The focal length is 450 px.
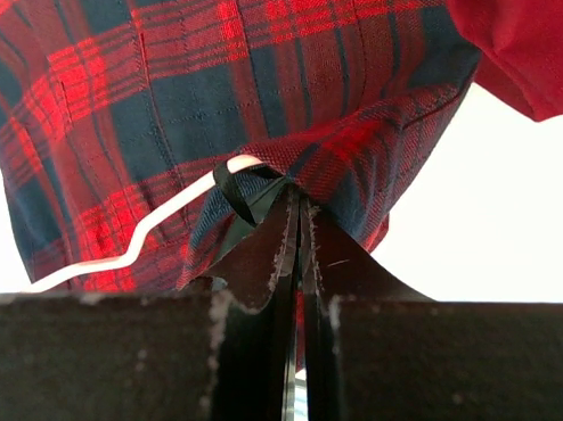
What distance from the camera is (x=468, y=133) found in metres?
0.221

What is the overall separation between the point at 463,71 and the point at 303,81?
64mm

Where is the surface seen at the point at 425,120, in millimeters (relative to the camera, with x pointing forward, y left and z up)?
(159, -53, 33)

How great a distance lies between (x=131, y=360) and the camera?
0.113 ft

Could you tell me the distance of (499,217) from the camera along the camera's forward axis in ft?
0.743

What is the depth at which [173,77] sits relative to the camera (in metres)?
0.207

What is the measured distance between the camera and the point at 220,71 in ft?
0.653

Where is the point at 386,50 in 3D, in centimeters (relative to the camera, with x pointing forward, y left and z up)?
(17.2, -4.2, 6.3)

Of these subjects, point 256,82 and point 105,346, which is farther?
point 256,82

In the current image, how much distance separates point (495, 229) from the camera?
22.9cm

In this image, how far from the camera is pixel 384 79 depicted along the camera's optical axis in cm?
17.6

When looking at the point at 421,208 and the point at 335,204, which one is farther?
the point at 421,208

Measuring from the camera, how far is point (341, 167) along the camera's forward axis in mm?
129

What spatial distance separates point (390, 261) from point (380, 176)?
0.454 feet

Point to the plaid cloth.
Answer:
(239, 51)

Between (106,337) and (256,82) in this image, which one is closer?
(106,337)

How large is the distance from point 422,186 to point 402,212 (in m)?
0.020

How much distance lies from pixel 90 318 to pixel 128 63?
0.204 m
